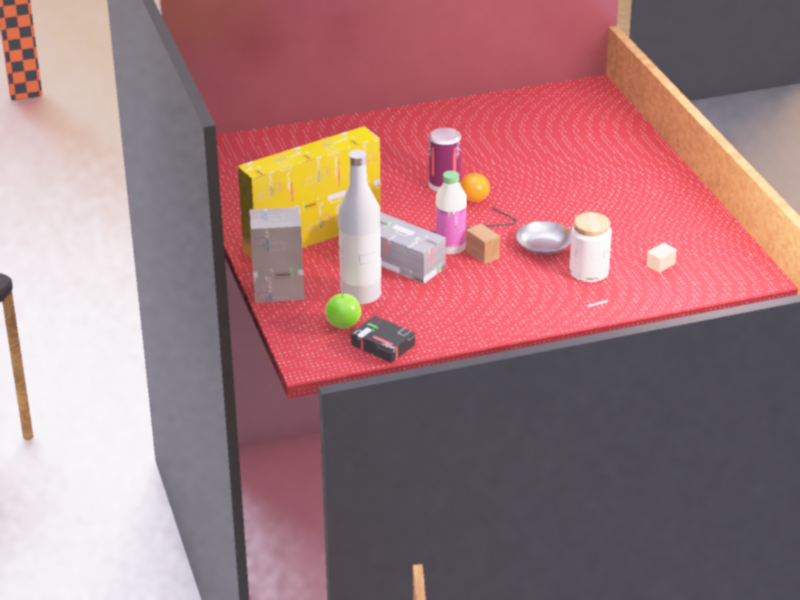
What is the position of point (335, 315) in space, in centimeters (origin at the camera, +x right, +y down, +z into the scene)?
(-11.8, 2.8, 342.2)

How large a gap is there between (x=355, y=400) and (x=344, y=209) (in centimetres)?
53.7

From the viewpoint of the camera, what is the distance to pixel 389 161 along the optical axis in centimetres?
397.3

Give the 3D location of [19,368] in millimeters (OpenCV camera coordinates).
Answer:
(-908, 163, 4471)

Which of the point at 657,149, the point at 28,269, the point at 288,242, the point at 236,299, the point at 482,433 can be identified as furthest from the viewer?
the point at 28,269

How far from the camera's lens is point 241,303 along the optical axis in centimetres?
433.1

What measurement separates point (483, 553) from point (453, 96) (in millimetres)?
1296

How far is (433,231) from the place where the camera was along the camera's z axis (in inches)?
146.80

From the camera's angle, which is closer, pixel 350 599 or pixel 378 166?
pixel 350 599

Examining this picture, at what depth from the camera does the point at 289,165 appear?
3.575 metres

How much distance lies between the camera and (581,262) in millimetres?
3553

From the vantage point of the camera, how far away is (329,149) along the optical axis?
3.625 m

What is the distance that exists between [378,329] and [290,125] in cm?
85.5

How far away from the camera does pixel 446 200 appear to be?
3604mm

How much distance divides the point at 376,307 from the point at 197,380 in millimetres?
369

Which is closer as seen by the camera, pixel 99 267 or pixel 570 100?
pixel 570 100

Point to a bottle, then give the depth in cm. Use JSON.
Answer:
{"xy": [451, 213], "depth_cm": 361.5}

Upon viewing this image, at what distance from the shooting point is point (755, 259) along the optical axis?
364.1 centimetres
